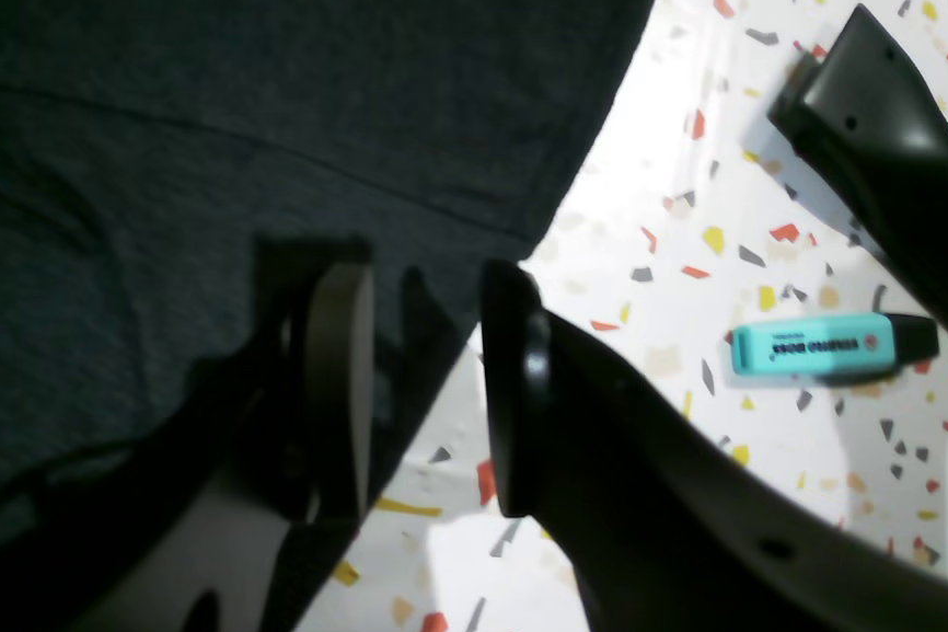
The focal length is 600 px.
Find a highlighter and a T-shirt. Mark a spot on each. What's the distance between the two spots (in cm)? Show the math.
Highlighter: at (863, 344), depth ≈ 25.3 cm
T-shirt: at (124, 119), depth ≈ 18.8 cm
Difference across the image ≈ 29.0 cm
Depth difference = 25.3 − 18.8 = 6.5 cm
Straight-line distance = √(difference across the image² + depth difference²) = √(29.0² + 6.5²) = 29.7 cm
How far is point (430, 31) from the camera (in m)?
0.22
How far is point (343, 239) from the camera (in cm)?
20.5
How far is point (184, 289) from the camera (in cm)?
19.2
